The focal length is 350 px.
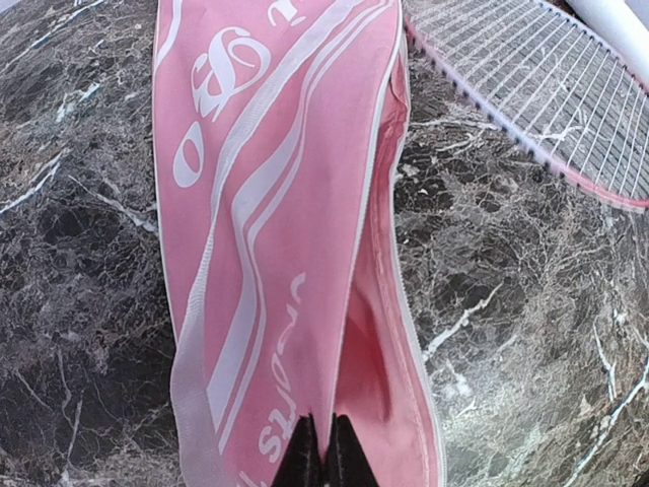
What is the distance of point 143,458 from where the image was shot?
0.525 feet

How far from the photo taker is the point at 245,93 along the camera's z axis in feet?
0.573

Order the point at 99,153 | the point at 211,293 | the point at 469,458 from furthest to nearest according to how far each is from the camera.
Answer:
the point at 99,153 → the point at 469,458 → the point at 211,293

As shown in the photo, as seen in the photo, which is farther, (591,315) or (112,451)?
(591,315)

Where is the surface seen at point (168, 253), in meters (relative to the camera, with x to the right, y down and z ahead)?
(-0.084, 0.005, 0.186)

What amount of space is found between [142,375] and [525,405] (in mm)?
239

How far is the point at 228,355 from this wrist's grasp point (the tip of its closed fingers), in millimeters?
66

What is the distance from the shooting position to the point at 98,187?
19.5 cm

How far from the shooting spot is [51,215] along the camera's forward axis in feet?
0.617

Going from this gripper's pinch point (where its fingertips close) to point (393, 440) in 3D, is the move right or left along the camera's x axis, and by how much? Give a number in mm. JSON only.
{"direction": "right", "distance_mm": 32}

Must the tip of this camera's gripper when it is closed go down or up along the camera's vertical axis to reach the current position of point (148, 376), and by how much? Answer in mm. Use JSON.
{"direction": "down", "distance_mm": 21}

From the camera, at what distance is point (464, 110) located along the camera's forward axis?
0.230 metres

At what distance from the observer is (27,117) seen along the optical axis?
204 millimetres

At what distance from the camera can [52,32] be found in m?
0.226

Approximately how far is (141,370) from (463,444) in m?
0.196

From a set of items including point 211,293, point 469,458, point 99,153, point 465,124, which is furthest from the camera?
point 465,124

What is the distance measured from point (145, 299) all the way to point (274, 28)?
0.176 meters

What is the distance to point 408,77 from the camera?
231mm

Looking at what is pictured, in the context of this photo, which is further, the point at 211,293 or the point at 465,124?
the point at 465,124

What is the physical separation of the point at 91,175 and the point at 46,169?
45 mm

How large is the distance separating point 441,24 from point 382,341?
0.271m

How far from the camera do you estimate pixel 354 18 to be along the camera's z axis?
176 millimetres

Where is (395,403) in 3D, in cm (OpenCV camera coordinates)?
(3.5, 6.8, 13.7)

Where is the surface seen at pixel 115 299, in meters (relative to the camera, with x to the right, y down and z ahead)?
(-0.118, 0.032, 0.180)

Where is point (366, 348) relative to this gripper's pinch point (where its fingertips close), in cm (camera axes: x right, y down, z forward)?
(1.9, -1.1, 4.7)

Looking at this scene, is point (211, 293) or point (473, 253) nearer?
point (211, 293)

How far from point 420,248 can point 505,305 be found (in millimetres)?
69
